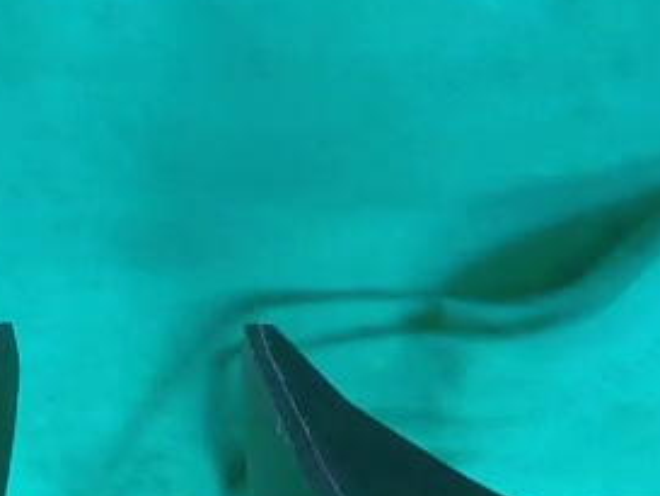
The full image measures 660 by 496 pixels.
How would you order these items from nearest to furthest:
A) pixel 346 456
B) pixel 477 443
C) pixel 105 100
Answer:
pixel 346 456
pixel 105 100
pixel 477 443

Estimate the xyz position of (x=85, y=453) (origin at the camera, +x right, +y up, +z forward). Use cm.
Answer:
(-5.3, -4.5, 20.3)

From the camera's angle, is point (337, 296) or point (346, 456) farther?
point (337, 296)

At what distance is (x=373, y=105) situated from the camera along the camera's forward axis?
0.17 metres

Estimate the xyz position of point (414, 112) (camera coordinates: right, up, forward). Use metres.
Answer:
(0.014, 0.024, 0.171)

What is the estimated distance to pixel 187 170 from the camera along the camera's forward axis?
17.6 centimetres

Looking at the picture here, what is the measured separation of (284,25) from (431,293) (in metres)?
0.06

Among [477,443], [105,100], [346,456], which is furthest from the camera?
[477,443]

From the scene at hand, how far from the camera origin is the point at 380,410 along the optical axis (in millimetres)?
198

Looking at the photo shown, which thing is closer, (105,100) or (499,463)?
(105,100)

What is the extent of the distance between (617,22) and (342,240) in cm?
6.0

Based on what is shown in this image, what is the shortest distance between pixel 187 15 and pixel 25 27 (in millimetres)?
30

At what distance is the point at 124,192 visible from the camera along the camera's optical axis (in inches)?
6.99

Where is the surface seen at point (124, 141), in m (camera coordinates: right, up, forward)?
(-0.038, 0.020, 0.173)

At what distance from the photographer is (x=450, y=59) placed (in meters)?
0.17

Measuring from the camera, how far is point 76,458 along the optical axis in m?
0.20

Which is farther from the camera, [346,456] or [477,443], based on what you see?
[477,443]

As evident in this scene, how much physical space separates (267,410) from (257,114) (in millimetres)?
68

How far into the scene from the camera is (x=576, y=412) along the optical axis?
19.8 centimetres

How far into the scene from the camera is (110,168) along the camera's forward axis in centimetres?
17.6

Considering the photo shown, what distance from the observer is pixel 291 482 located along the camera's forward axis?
0.321ft

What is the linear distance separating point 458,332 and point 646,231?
3.8cm

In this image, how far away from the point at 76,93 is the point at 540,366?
10.3 centimetres
